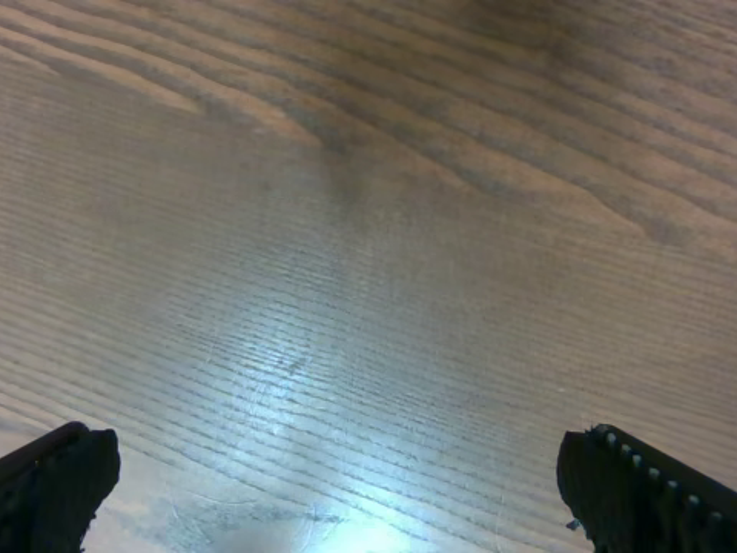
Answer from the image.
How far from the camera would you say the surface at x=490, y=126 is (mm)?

240 mm

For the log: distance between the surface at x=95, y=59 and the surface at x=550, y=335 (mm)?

262 mm

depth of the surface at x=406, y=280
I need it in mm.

248 mm

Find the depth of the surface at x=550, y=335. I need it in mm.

251 mm

